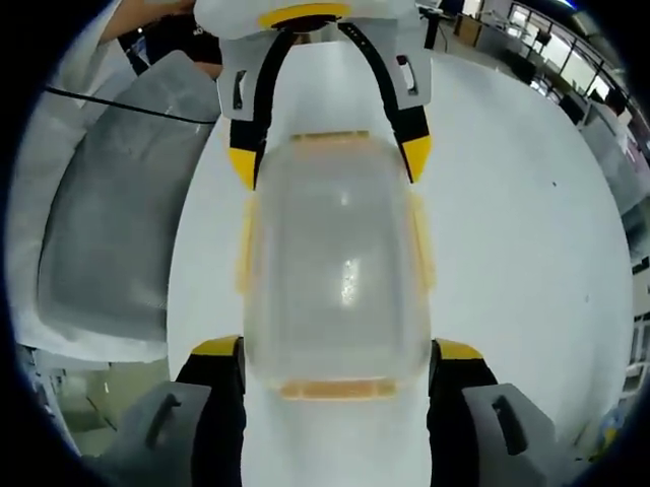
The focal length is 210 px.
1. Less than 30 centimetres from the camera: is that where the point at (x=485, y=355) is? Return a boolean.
true
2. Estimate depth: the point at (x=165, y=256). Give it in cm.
21.5
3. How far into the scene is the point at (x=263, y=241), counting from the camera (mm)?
148
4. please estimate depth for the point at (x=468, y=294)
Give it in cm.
17.5
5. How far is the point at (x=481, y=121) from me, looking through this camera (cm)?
25.4
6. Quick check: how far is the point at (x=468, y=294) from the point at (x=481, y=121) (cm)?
29.9
